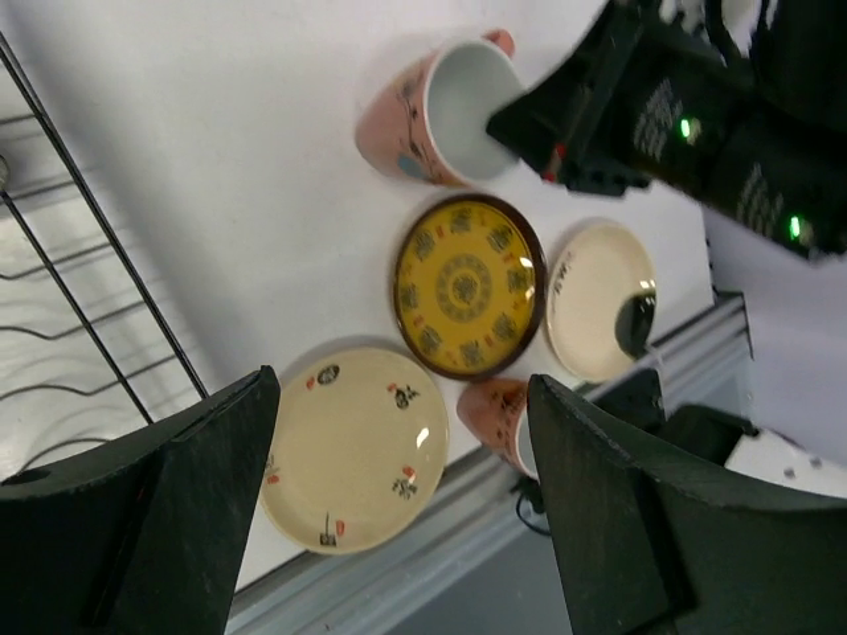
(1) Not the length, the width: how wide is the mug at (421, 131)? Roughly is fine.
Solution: I'd estimate 7 centimeters.
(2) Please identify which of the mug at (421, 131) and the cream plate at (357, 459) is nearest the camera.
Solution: That would be the mug.
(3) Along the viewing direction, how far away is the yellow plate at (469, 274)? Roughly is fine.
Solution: 43 centimeters from the camera.
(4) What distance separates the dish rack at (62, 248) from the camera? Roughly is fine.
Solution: Close to 29 centimeters.
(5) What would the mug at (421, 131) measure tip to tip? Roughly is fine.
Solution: 11 centimeters or so.
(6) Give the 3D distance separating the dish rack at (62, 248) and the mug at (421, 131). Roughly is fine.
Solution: About 21 centimeters.
